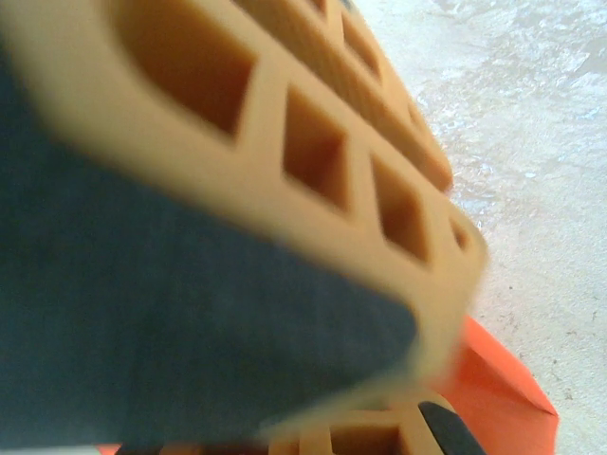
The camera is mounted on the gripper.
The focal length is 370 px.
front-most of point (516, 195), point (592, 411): point (592, 411)
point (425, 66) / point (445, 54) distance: 0.7 in
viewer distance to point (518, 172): 9.2 in
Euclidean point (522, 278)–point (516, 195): 2.1 in
